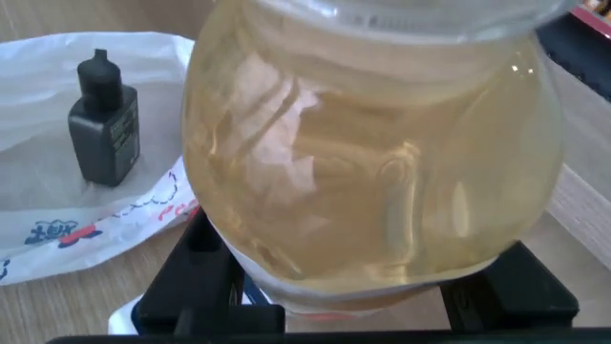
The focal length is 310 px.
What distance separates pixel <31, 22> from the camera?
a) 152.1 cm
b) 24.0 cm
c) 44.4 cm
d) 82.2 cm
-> c)
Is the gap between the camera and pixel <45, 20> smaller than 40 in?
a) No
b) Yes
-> b)
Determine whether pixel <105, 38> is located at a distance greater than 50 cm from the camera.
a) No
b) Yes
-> a)
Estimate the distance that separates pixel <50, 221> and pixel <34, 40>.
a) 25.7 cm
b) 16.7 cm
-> b)
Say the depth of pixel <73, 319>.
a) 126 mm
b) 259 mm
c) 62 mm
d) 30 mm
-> b)
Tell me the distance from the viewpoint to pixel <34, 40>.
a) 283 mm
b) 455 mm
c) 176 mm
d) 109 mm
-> a)
